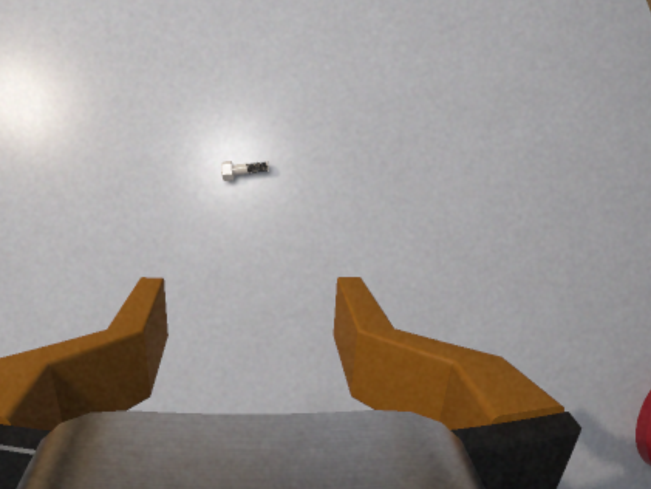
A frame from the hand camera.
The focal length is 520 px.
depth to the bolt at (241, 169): 35.5 cm
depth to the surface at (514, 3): 37.8 cm
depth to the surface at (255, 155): 36.6 cm
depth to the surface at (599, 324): 36.8 cm
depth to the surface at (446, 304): 36.5 cm
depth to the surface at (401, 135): 36.9 cm
